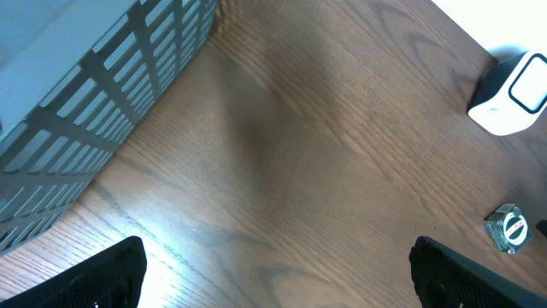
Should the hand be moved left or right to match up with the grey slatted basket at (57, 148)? left
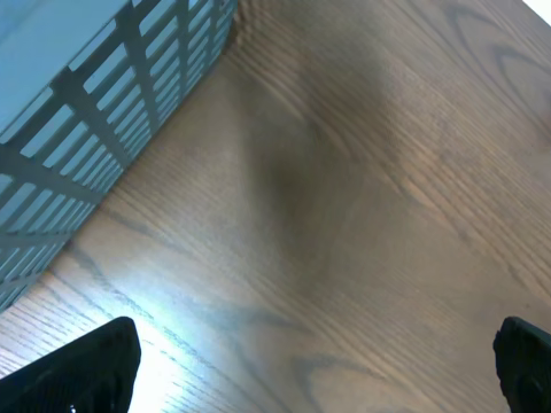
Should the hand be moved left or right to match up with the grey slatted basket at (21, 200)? left
